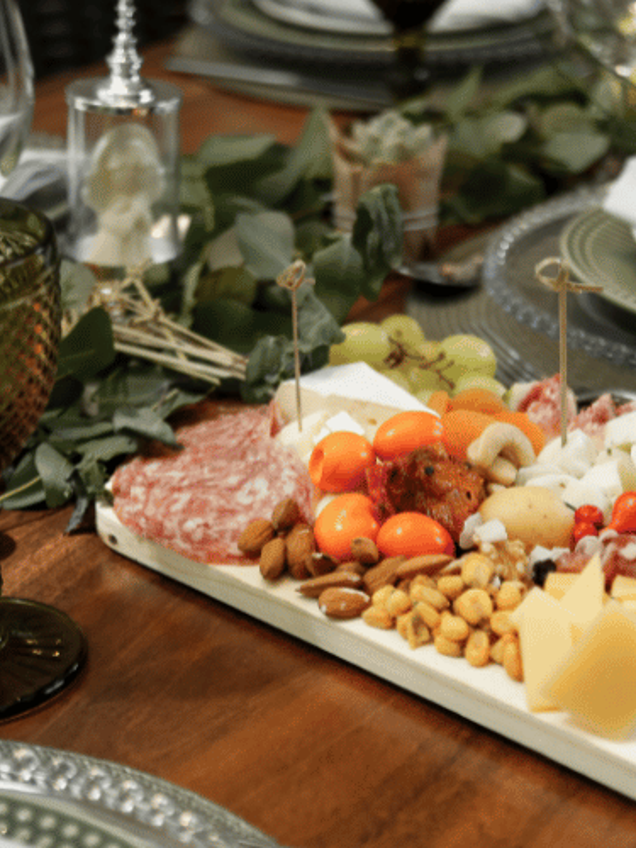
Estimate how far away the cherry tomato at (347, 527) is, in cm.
70.8
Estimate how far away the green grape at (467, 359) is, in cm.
91.2
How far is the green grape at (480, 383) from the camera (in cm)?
85.7
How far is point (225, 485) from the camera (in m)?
0.76
